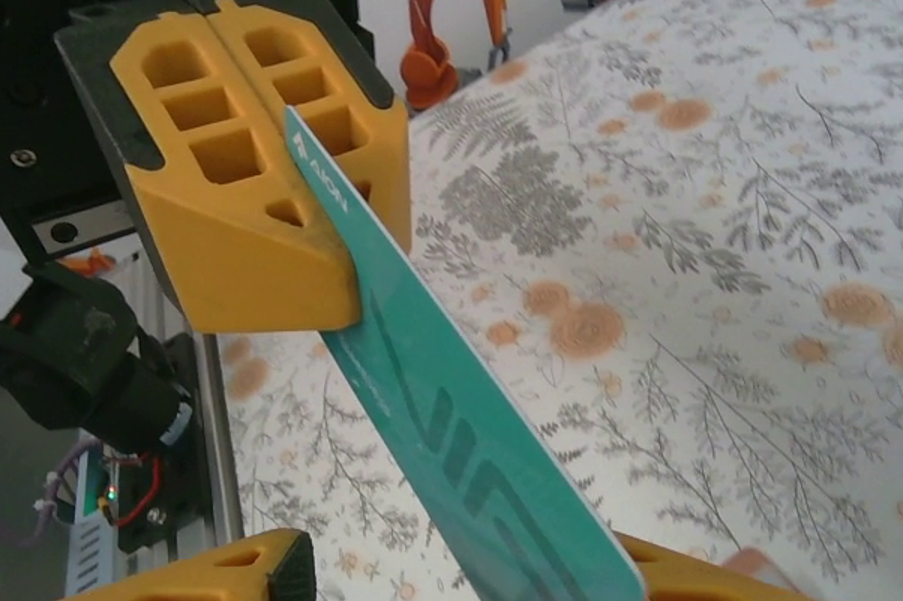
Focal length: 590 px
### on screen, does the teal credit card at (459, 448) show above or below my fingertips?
above

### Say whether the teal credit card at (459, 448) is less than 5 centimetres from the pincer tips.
yes

